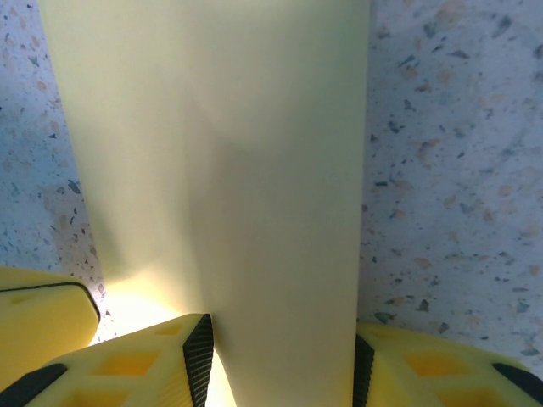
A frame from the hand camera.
### What's the approach distance from the fingertips to the yellow paper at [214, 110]? Report lengths in millimetres. No need to be exact.
11

### Whether the yellow paper is to the gripper's right.
no

